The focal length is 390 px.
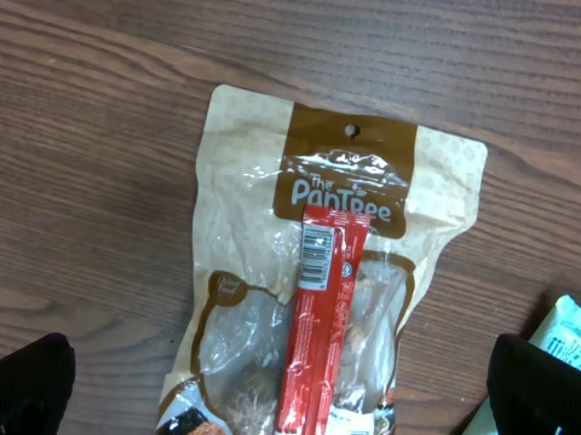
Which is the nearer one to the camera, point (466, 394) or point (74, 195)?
point (74, 195)

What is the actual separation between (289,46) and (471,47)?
0.097 m

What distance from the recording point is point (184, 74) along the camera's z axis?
0.210m

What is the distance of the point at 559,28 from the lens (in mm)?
212

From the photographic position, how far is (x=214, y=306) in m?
0.221

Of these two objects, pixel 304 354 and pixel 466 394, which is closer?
pixel 304 354

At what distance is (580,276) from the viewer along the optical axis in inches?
9.47

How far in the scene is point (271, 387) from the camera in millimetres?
216

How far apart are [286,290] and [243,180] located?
62 mm

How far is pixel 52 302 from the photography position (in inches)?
9.22

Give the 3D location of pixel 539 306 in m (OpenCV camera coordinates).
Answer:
(0.152, 0.054, 0.244)

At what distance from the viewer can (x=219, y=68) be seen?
0.689 feet

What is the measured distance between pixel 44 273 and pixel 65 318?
3.1 centimetres

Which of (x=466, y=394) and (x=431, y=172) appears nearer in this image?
(x=431, y=172)

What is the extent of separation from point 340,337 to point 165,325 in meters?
0.108

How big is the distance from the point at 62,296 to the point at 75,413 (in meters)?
0.082

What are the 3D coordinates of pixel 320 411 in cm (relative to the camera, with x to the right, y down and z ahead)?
(1.6, 10.4, 21.0)

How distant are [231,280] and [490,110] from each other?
171 millimetres

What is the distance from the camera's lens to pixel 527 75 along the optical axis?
21.6 centimetres

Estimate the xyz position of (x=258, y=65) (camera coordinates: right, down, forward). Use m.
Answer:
(-0.017, -0.082, 0.211)

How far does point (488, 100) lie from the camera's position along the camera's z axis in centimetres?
21.8
